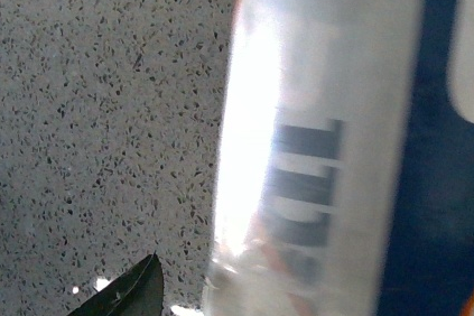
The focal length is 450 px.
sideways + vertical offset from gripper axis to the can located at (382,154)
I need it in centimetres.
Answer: 0.5 to the right, 3.4 up
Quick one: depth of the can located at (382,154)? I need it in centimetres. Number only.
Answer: 7.5
